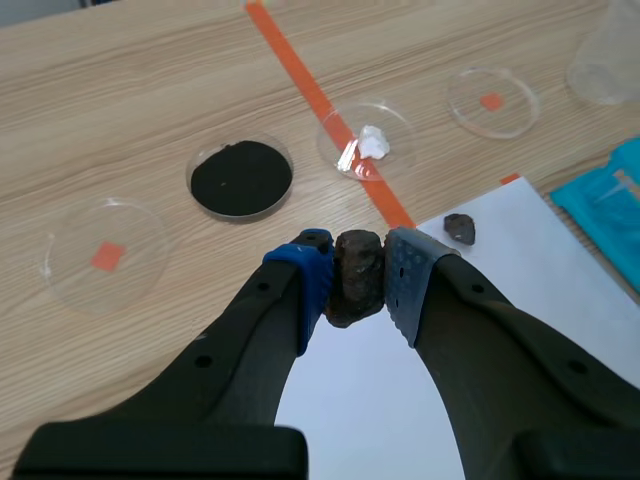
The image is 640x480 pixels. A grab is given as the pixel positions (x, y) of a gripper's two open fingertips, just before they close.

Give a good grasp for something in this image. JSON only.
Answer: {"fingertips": [[433, 237], [480, 228]]}

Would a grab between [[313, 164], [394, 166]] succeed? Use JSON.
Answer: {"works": false, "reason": "slips"}

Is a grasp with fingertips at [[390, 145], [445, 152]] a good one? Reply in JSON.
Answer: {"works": false, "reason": "misses"}

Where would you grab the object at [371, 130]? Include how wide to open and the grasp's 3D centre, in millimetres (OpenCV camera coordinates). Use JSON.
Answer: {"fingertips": [[346, 139], [399, 152]], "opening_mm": 48, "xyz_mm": [43, -89, 347]}

